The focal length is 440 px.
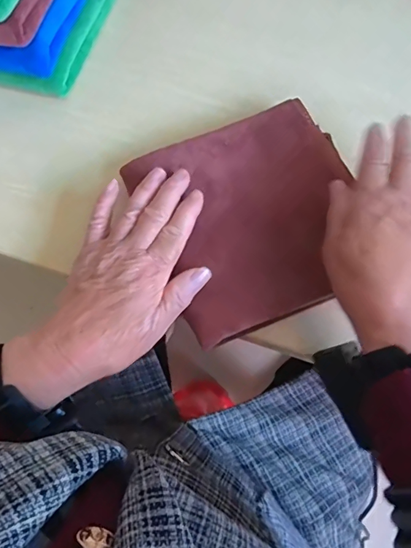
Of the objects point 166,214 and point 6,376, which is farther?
point 166,214

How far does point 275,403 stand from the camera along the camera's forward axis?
51.4 centimetres

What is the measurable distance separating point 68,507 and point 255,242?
8.51 inches

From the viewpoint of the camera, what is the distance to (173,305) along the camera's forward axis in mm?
311

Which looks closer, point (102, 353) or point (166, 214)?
point (102, 353)

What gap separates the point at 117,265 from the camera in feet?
1.00

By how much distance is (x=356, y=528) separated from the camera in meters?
0.47

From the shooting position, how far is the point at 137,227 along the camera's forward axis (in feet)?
1.05

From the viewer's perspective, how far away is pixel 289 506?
433 millimetres

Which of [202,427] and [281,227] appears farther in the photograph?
[202,427]

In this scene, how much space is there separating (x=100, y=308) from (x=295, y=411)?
313 millimetres

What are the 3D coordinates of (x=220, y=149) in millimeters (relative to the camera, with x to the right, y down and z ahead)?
(13, -104, 367)

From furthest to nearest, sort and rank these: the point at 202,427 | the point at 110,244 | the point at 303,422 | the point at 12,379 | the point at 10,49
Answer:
the point at 303,422, the point at 202,427, the point at 10,49, the point at 110,244, the point at 12,379

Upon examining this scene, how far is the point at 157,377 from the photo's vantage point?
0.52 metres

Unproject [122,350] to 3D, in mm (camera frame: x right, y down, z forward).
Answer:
(-56, 52, 295)

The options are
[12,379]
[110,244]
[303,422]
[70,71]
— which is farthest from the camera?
[303,422]

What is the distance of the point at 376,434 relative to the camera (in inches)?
9.99

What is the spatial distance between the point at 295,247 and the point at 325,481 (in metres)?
0.29

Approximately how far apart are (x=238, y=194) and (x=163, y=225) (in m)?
0.07

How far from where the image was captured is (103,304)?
0.30 metres

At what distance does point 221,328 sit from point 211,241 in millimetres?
67

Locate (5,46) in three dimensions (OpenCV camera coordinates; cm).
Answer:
(-16.3, -18.6, 35.9)

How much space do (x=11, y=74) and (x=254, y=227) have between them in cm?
25.8
